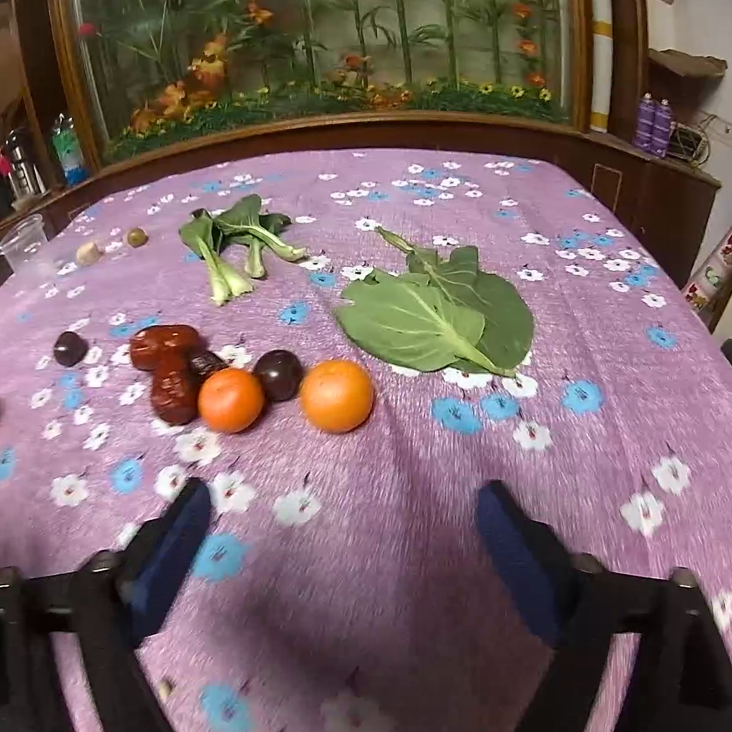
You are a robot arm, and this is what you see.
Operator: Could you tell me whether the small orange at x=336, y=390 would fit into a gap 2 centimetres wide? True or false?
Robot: False
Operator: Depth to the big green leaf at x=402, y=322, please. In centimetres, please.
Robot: Somewhere near 22.5 centimetres.
